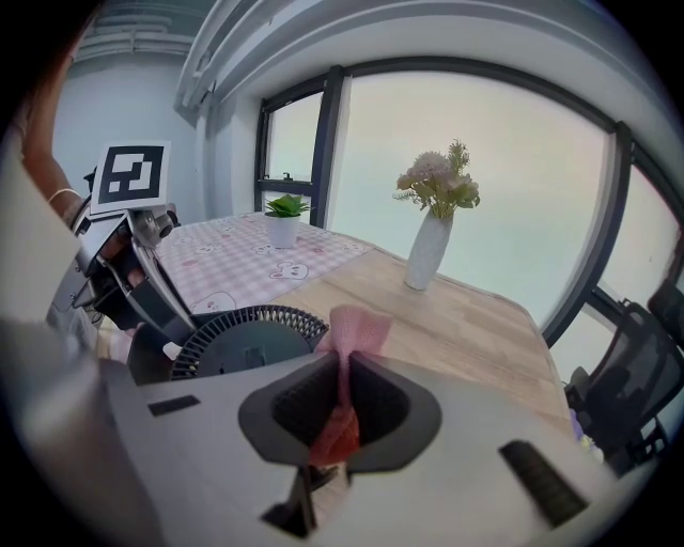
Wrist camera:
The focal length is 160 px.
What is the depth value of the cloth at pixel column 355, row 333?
11 cm

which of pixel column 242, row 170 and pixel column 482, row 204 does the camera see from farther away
Pixel column 242, row 170

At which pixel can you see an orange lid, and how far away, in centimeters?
There isn't an orange lid in this view.

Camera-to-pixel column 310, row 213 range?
118 cm

